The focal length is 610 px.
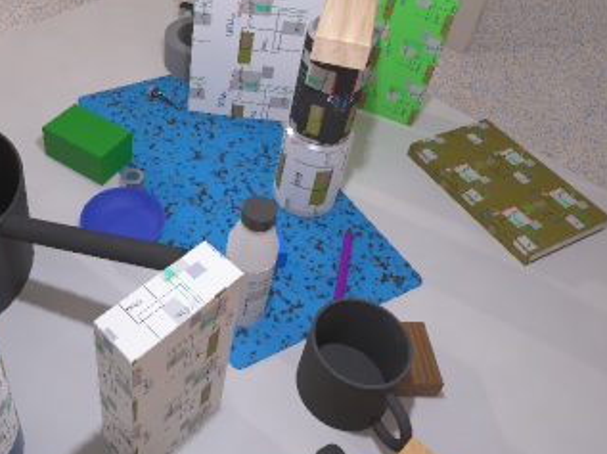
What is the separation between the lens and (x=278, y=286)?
2.151 ft

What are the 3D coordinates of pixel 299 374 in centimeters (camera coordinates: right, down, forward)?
(-0.6, 12.9, 57.8)

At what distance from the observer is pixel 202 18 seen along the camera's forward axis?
70.9 cm

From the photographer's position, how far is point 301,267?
678 millimetres

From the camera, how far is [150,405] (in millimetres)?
430

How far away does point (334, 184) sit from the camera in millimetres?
695

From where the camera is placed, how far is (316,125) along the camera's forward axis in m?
0.621

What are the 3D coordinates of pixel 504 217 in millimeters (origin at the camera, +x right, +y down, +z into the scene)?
(225, -15, 759)

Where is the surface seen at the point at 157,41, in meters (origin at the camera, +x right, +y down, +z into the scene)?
(-0.226, -0.291, 0.919)

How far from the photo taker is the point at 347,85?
1.923 feet

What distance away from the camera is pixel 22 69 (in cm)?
81.6

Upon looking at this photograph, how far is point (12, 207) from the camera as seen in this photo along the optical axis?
0.513 m
